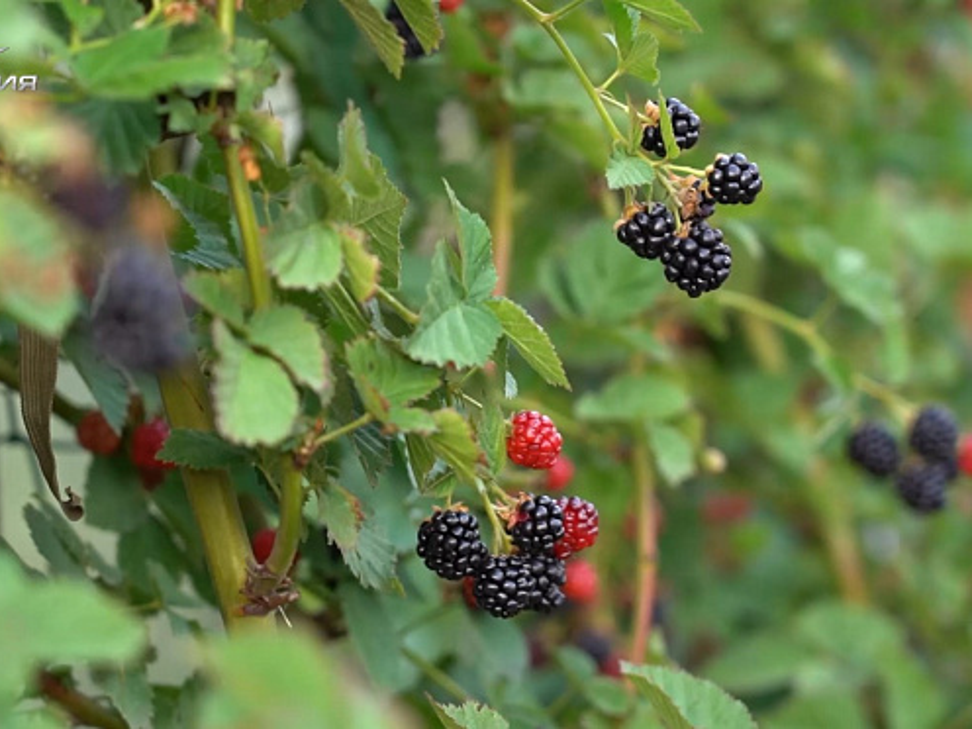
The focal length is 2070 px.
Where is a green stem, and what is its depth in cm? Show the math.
Pixel: (249, 222)
Opposite edges: (222, 2), (261, 308)
Size in pixels = √((261 - 222)² + (308 - 2)²) = 308 px
Actual size ≈ 9.0 cm
Depth = focal length · actual size / size in pixels = 2070 · 9.0 / 308 = 60.5 cm
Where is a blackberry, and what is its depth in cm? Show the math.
Pixel: (698, 259)
Opposite edges: (680, 289), (716, 228)
Size in pixels = √((716 - 680)² + (289 - 228)²) = 71 px
Actual size ≈ 2.3 cm
Depth = focal length · actual size / size in pixels = 2070 · 2.3 / 71 = 67.1 cm
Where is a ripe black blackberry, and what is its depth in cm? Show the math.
Pixel: (451, 543)
Opposite edges: (430, 518), (475, 571)
Size in pixels = √((475 - 430)² + (571 - 518)²) = 70 px
Actual size ≈ 2.3 cm
Depth = focal length · actual size / size in pixels = 2070 · 2.3 / 70 = 68.0 cm
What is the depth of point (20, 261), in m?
0.480
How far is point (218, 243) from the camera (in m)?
0.690
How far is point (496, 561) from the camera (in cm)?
68.2
